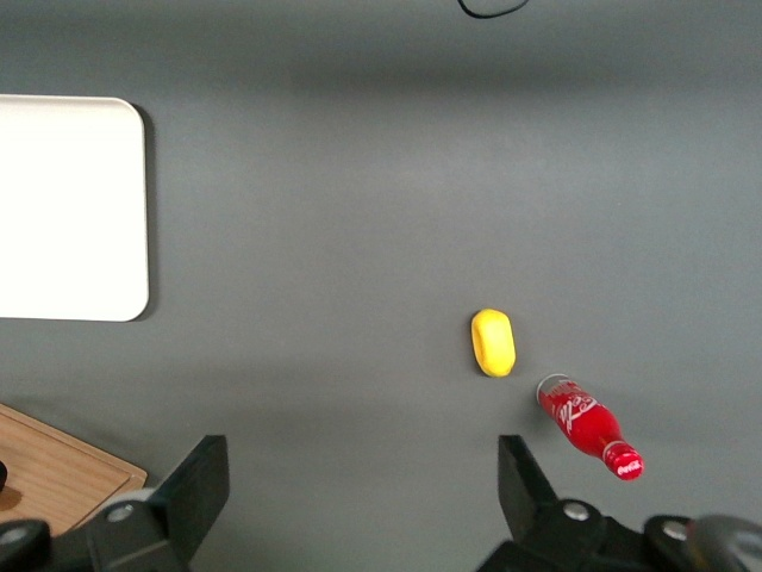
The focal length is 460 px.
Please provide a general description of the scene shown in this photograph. The photograph shows a plain grey surface viewed from above, with several objects placed around it. A white item with rounded corners lies at the left, a wooden item is at the lower left, and a small yellow object and a red bottle are on the right. Dark gripper parts extend into the view from the bottom edge.
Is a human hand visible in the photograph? No, there is no human hand in view.
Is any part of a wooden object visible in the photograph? Yes, at the lower left.
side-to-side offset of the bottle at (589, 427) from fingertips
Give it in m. Right by 0.206 metres.
